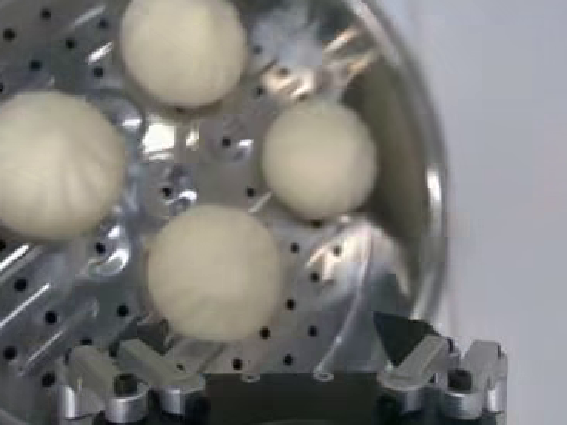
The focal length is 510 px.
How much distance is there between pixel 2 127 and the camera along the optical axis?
0.746 ft

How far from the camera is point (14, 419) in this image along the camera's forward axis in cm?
23.0

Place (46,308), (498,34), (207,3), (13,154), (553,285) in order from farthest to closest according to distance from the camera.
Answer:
(498,34) → (553,285) → (207,3) → (46,308) → (13,154)

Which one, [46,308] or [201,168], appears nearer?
[46,308]

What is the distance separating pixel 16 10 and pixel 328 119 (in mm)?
194

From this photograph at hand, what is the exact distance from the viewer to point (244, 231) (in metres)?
0.270

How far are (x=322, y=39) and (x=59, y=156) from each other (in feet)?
0.597

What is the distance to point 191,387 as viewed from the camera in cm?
15.4

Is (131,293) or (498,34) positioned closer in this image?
(131,293)

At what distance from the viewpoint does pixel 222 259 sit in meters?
0.259

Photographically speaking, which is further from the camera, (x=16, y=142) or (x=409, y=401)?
(x=16, y=142)

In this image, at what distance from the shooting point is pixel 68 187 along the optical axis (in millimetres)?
232

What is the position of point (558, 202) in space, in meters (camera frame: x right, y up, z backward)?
(0.245, 0.009, -0.466)

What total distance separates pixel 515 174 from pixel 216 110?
1.055ft

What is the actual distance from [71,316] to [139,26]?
0.163 meters

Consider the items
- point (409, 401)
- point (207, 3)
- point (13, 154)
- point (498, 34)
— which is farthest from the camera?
point (498, 34)

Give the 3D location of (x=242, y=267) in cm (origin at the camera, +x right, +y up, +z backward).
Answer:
(-2.1, -2.8, -26.2)

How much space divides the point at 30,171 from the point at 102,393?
4.78 inches

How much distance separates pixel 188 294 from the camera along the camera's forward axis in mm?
257

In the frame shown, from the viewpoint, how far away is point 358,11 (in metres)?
0.305

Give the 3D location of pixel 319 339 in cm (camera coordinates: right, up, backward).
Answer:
(2.2, -7.9, -32.0)

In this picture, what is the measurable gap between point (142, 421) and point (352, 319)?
19.5 centimetres

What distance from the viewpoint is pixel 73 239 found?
10.60 inches
